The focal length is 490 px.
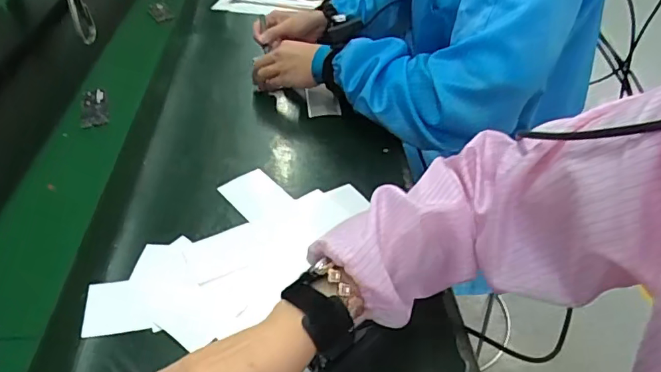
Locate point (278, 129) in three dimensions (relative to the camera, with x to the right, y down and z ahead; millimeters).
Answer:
(-78, -83, 712)

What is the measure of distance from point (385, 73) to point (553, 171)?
0.329m

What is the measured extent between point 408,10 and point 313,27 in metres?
0.157

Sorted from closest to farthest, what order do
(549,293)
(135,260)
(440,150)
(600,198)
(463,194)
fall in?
(600,198), (549,293), (463,194), (135,260), (440,150)

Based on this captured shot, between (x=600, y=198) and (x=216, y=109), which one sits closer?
(x=600, y=198)

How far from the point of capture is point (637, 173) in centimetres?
24.9

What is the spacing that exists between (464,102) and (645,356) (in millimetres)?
350

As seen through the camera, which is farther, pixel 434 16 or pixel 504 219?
pixel 434 16

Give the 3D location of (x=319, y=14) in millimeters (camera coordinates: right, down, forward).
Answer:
(-20, -274, 791)

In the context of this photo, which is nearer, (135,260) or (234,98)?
(135,260)

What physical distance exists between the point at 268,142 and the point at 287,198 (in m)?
0.110

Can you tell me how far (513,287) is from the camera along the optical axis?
0.363 metres

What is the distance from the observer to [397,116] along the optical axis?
0.607 metres

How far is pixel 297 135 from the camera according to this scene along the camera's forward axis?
677 millimetres

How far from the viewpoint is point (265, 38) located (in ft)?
2.671

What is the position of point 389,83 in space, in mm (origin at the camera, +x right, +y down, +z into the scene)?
(70, -124, 607)

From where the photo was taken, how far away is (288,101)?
29.47 inches

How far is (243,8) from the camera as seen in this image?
97.2cm

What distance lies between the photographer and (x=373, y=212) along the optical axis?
0.397 metres

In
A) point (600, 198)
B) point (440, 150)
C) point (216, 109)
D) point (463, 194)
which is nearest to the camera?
point (600, 198)

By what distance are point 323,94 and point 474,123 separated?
223 mm

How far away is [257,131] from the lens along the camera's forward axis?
0.695 metres

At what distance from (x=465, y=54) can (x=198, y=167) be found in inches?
13.63
